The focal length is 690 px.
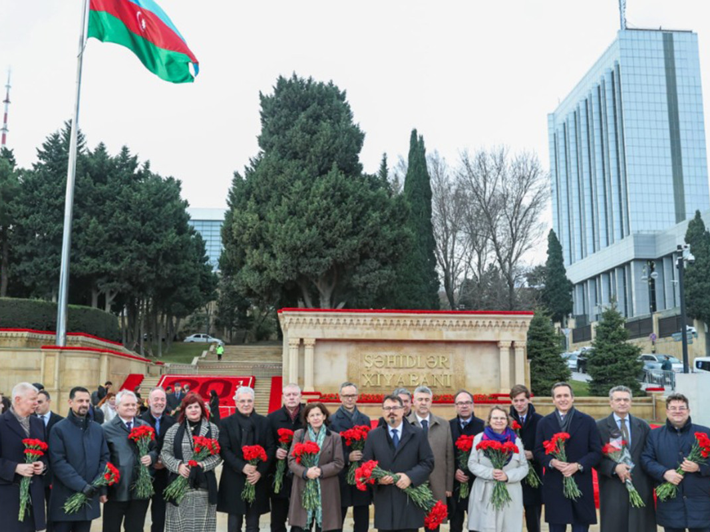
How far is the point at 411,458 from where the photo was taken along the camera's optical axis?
6814 mm

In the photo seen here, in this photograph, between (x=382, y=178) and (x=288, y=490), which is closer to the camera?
(x=288, y=490)

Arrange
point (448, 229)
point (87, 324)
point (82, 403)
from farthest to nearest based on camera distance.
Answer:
1. point (448, 229)
2. point (87, 324)
3. point (82, 403)

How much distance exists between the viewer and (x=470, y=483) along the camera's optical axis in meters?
7.42

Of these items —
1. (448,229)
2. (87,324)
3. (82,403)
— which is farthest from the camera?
(448,229)

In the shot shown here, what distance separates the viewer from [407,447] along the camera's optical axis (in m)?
6.83

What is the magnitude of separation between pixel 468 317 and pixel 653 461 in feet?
53.1

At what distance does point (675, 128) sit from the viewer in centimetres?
7836

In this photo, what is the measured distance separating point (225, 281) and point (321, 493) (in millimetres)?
41224

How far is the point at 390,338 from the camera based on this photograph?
22655 mm

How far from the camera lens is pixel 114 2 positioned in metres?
18.3

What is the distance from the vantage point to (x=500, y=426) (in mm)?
6782

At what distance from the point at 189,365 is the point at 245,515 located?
87.3 ft

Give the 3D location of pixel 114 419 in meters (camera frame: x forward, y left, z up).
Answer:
(6.99, 2.44, -1.56)

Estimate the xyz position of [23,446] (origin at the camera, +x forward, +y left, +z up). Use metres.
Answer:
(6.27, 3.02, -1.65)

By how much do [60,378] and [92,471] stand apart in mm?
16800

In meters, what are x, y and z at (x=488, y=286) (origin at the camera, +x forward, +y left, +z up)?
(37.19, -7.10, -1.08)

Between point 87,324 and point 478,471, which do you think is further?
point 87,324

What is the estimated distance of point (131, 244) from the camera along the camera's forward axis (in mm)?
35788

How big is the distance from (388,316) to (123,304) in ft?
77.7

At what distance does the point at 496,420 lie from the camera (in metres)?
6.75

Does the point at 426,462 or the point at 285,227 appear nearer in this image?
the point at 426,462

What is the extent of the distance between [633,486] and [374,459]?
2.53 meters
